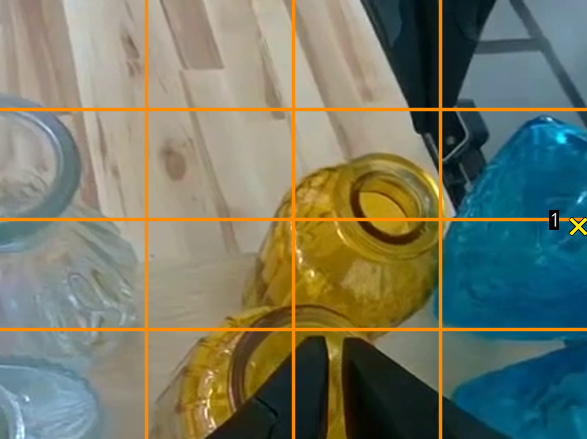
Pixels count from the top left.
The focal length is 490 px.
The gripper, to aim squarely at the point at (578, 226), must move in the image up.
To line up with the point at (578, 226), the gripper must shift right.
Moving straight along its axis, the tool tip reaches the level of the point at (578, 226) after sixty-four millimetres.
